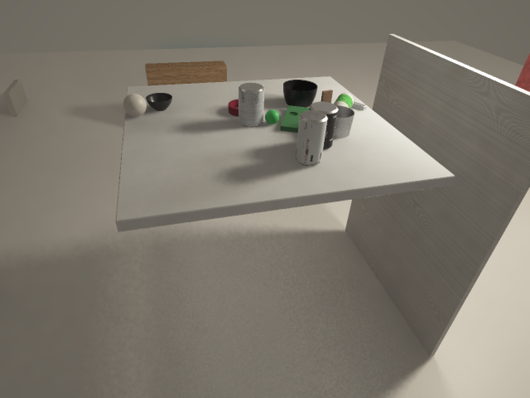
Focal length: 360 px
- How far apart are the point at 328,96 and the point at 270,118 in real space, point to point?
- about 10.5 in
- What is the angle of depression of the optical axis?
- about 36 deg
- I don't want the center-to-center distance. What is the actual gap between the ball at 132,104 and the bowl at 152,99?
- about 0.3 in
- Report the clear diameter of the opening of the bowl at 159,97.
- about 3.1 in
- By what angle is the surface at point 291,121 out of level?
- about 0 deg
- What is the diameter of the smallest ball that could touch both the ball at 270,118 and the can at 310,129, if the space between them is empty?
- about 6.9 in
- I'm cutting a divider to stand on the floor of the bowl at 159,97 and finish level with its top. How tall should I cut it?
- about 1.2 in
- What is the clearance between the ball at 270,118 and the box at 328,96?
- about 8.1 in
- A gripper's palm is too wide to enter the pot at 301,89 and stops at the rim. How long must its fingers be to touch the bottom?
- about 2.1 in
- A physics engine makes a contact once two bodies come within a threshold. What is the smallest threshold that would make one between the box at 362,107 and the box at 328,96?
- about 2.3 in
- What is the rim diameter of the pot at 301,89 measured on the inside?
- about 4.4 in
